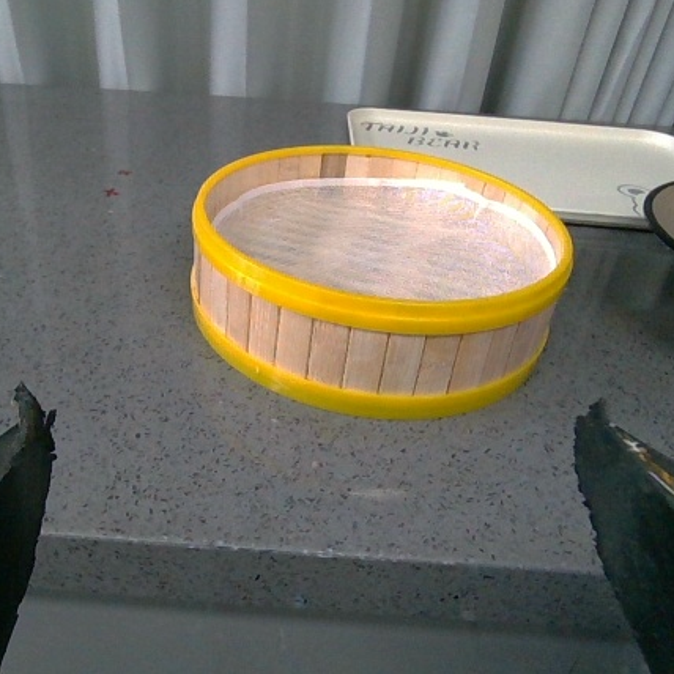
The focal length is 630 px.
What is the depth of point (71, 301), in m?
0.390
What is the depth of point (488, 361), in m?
0.307
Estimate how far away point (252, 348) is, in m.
0.324
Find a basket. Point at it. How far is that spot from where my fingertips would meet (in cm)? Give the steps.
Where the fingertips would meet: pixel (306, 438), depth ≈ 10.2 cm
Basket: pixel (351, 350), depth ≈ 29.4 cm
Ahead = object depth - fingertip depth = 29.4 - 10.2 = 19.2 cm
Right of the fingertips ≈ 3.8 cm
Down from the fingertips ≈ -0.1 cm
Total distance = √(ahead² + right² + down²) = √(19.2² + 3.8² + (-0.1)²) = 19.6 cm
